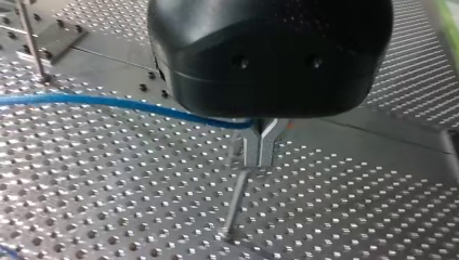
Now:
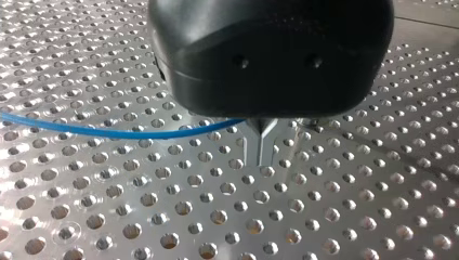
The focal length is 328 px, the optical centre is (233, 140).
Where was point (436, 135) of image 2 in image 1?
[317, 247]
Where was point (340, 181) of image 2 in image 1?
out of view
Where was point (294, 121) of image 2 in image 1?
[216, 235]
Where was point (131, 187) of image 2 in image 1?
out of view
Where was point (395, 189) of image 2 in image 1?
out of view
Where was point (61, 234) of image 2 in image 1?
out of view
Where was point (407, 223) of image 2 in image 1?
out of view
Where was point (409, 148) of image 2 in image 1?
out of view
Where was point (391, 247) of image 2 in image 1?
out of view
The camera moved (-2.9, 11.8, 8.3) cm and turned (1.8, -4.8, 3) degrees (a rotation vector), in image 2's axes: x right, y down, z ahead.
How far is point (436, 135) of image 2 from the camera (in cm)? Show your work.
Same point in image 1: (317, 247)
Lens distortion: small
With the camera's turn undone = (317, 247) rotated by (-1.8, 4.8, -3) degrees = (354, 256)
Disparity in y = 256 - 135 = 121 px
Pixels from centre = 256 - 140 = 116 px
Depth = (focal length · move down - pixels from centre · move ahead) / disparity = (328 · 11.8 - 116 · 8.3) / 121 = (3870.4 - 962.8) / 121 = 2907.6 / 121 = 24.0 cm
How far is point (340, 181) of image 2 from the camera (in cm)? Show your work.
Same point in image 1: out of view, so can't triangulate
Estimated depth ≈ 20.3 cm
